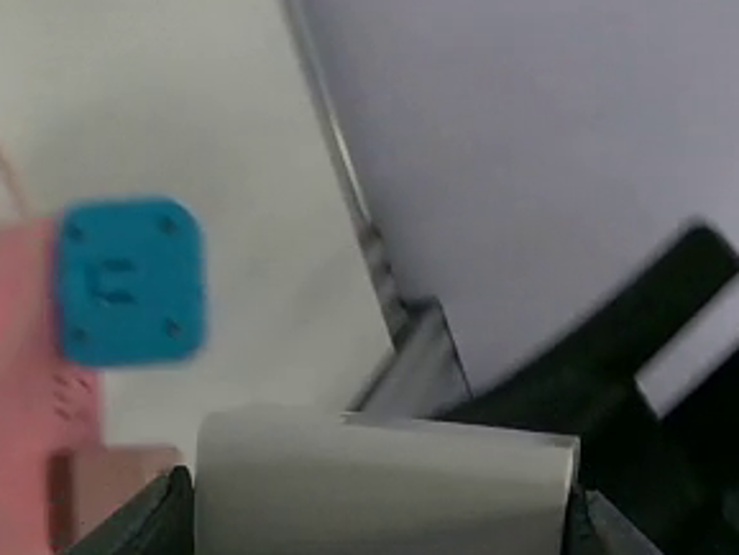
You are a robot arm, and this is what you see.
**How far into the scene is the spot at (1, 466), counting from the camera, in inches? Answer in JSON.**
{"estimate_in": 14.0}

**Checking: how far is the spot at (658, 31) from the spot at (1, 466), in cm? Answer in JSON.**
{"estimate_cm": 48.6}

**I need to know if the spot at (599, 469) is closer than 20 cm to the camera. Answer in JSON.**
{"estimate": false}

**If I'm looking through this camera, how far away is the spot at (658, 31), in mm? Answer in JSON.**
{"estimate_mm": 650}

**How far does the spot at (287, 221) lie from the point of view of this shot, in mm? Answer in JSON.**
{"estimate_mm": 624}

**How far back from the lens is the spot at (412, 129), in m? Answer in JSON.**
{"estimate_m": 0.744}

